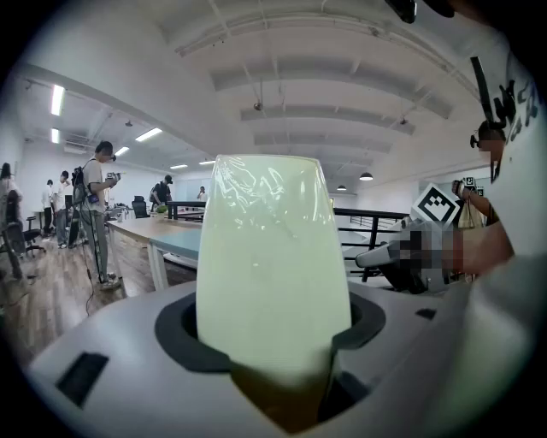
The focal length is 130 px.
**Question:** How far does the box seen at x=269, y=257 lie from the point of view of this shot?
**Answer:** 77 mm

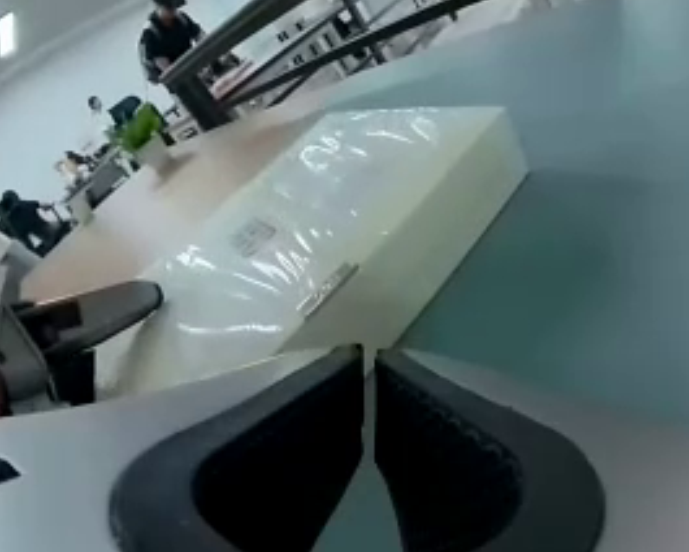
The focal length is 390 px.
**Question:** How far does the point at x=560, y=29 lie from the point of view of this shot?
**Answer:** 384 mm

